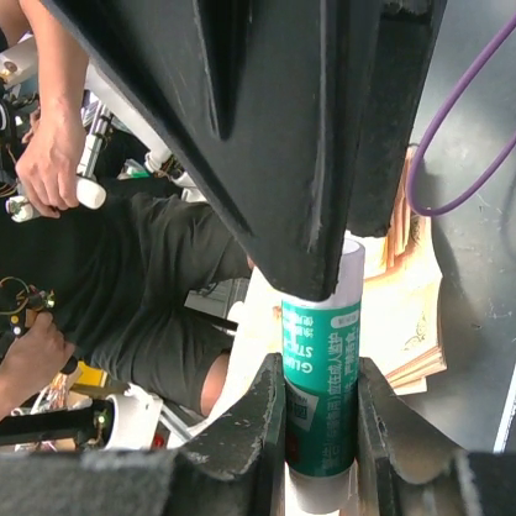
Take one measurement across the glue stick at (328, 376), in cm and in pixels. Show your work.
True size ≈ 1.8 cm
Edge pixels: (284, 374), (357, 378)
Size in pixels = √((357 − 284)² + (378 − 374)²) = 73 px
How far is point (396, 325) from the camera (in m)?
0.478
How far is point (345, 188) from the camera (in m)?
0.082
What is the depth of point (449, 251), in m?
0.498
